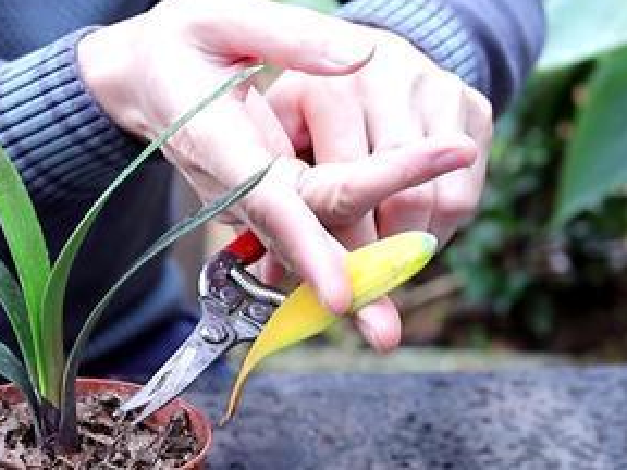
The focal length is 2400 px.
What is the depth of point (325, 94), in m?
1.153
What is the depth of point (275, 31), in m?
1.082
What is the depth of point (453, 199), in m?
1.131
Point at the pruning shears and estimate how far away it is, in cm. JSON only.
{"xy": [216, 323], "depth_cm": 106.4}
